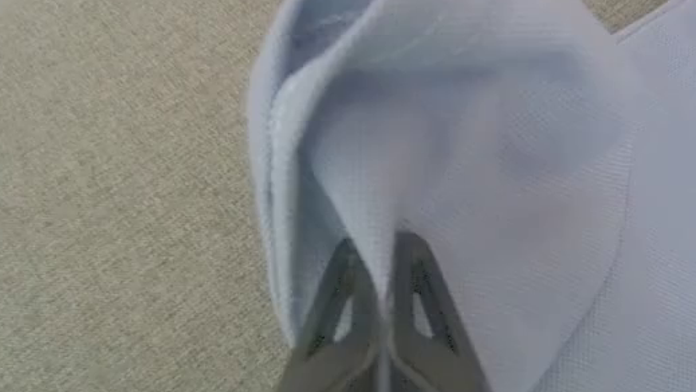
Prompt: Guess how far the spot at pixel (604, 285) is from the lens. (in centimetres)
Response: 17 cm or so.

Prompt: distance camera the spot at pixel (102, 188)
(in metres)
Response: Its depth is about 0.21 m.

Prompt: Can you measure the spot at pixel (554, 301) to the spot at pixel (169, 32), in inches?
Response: 6 in or so.

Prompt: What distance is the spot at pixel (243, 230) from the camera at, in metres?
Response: The depth is 0.19 m.

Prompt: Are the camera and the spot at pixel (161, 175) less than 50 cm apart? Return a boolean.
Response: True

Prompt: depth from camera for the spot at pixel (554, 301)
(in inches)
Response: The depth is 6 in.

